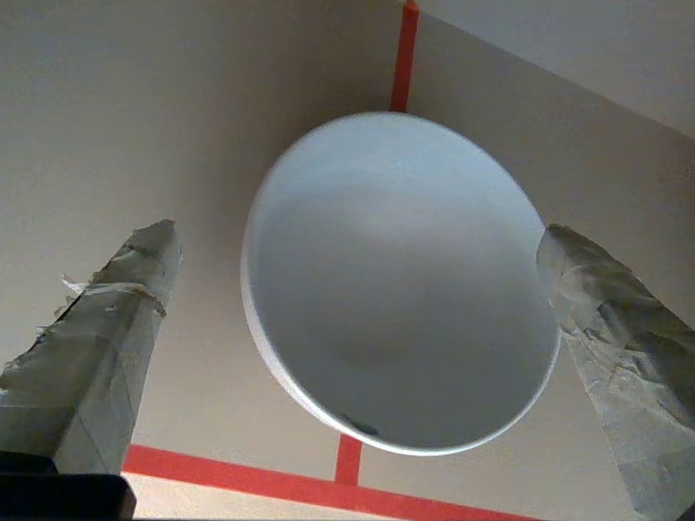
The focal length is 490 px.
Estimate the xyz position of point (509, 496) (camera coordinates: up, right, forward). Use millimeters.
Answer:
(-103, 70, 215)

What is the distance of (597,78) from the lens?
309 millimetres

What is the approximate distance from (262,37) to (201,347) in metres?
0.148

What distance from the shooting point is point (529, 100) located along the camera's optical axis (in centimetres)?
29.2

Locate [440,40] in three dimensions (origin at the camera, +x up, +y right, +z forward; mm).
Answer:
(123, 52, 279)

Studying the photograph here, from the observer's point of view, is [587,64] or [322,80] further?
[587,64]

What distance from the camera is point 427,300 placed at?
7.76 inches

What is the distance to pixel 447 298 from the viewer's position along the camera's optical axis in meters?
0.196

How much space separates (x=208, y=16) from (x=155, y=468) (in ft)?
0.635

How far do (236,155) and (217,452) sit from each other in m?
0.121

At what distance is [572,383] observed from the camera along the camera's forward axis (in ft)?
0.808

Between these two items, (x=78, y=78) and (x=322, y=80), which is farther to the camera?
(x=322, y=80)

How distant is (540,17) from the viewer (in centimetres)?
28.3

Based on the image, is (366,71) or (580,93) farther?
(580,93)

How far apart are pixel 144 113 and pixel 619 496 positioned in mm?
277

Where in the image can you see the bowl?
(399,284)

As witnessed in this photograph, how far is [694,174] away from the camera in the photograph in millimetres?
331

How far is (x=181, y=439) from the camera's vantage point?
17.1 cm
